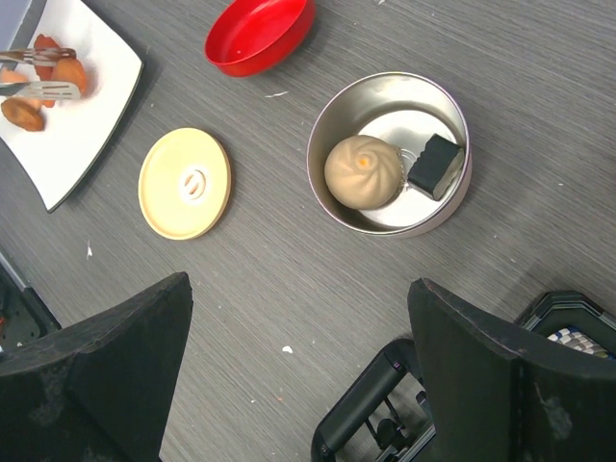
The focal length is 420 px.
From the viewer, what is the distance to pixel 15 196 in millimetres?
561

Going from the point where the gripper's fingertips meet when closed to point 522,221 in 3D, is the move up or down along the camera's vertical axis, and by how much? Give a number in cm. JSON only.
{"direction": "up", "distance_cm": 2.7}

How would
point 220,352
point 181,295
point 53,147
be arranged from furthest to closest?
point 53,147 > point 220,352 > point 181,295

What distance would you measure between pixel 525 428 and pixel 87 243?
0.52m

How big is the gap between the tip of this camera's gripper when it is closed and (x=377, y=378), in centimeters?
20.6

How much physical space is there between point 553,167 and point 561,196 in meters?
0.02

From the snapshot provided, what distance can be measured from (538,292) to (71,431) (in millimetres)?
312

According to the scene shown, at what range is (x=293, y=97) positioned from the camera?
0.40 meters

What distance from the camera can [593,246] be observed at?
0.29 m

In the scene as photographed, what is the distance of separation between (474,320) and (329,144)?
252 mm

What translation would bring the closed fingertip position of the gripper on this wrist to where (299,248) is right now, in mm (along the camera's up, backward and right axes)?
(3, -234, -4)

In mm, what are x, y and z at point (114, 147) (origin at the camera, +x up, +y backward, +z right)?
(98, -491, -229)

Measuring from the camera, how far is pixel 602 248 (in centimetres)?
28.9

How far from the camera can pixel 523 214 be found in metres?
0.31

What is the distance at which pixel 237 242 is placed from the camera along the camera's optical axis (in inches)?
16.19

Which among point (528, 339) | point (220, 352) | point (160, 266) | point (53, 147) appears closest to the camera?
point (528, 339)

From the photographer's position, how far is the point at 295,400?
37.4 cm

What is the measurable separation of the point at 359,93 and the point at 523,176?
0.14 meters

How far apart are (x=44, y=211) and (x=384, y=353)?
468 mm

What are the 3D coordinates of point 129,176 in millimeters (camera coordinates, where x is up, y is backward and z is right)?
(62, -477, -205)

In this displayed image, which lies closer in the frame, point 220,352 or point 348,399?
point 348,399

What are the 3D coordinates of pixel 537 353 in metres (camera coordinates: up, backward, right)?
(-0.023, -0.079, 0.044)

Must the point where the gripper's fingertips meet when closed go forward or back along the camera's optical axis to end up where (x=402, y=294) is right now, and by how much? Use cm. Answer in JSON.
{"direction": "forward", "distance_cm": 19.3}

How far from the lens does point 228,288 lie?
412mm

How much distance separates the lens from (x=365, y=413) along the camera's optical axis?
32.5 centimetres

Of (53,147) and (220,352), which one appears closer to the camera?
(220,352)

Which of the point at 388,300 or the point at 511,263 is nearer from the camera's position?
the point at 511,263
